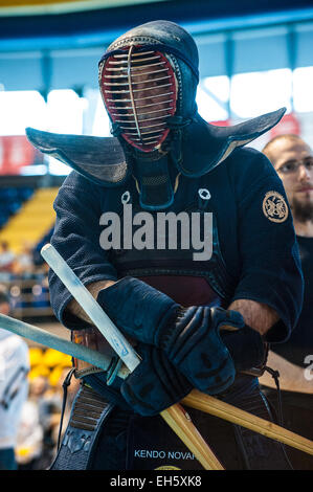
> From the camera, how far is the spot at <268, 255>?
About 2.02 meters.
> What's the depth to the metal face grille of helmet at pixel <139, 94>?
2.08 meters, roughly.
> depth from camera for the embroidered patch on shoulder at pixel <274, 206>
Its depth is about 2.06 meters.
